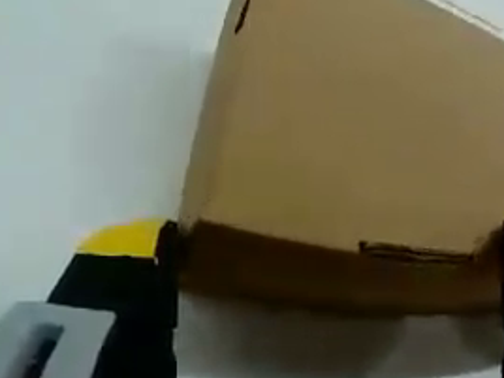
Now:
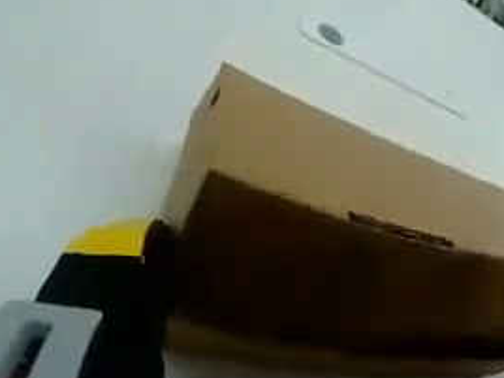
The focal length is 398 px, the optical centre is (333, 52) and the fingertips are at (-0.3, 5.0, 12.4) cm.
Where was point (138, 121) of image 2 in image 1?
[162, 37]
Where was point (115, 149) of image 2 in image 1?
[139, 70]
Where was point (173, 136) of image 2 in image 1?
[206, 43]
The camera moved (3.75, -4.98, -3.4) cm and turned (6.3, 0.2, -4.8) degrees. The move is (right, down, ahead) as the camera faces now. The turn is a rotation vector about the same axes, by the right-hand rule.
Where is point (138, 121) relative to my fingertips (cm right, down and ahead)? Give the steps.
In image 1: (162, 37)
Lens distortion: too large to triangulate
Depth by eye ≈ 27.2 cm
Right of the camera ≈ -14.7 cm
Down from the camera ≈ 5.2 cm
Offset = (right, down, depth) - fingertips = (-14.7, 5.2, 27.2) - (-0.3, 5.0, 12.4) = (-14.4, 0.2, 14.8) cm
Would closing now pinch that exact spot? no
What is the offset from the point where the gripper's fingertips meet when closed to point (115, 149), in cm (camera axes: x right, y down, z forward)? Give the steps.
In image 1: (139, 70)
Lens distortion: too large to triangulate
Depth by eye ≈ 24.3 cm
Right of the camera ≈ -15.2 cm
Down from the camera ≈ 6.8 cm
Offset = (right, down, depth) - fingertips = (-15.2, 6.8, 24.3) - (-0.3, 5.0, 12.4) = (-14.9, 1.8, 11.9) cm
Would closing now pinch that exact spot? no
